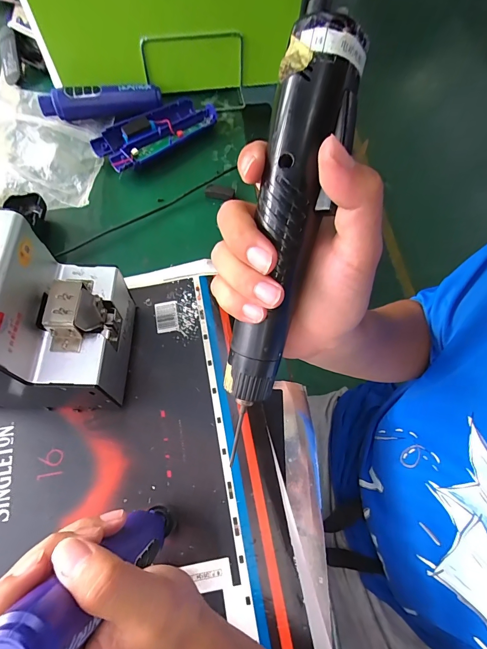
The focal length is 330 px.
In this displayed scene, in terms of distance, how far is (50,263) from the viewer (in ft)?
1.059

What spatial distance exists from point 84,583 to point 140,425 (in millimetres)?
208

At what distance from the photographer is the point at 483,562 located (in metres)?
0.251

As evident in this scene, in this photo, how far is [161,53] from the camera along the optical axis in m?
0.538

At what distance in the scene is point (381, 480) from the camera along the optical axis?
1.222ft

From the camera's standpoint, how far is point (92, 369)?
0.285m

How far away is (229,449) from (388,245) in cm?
121.9

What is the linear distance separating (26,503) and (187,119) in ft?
1.795

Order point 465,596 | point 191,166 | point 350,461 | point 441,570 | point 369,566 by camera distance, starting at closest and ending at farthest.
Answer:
point 465,596 < point 441,570 < point 369,566 < point 350,461 < point 191,166

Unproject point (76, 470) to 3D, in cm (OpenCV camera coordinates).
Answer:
(-16.7, 14.7, 31.6)

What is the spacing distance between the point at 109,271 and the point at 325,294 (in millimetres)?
225

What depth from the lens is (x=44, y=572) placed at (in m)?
0.145

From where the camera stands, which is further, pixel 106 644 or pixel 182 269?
pixel 182 269

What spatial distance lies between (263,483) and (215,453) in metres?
0.057

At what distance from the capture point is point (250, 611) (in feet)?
0.862

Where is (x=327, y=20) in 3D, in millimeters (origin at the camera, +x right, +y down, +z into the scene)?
(36, -130, 162)

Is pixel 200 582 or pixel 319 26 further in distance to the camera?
pixel 200 582

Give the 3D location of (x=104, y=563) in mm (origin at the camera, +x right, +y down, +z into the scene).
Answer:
(-64, 110, 140)

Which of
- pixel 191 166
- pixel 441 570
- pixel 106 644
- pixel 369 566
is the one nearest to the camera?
pixel 106 644

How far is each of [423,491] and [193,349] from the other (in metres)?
0.286

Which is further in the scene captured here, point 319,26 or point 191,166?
point 191,166

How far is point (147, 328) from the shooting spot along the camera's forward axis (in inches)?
15.43

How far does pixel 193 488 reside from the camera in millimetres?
310
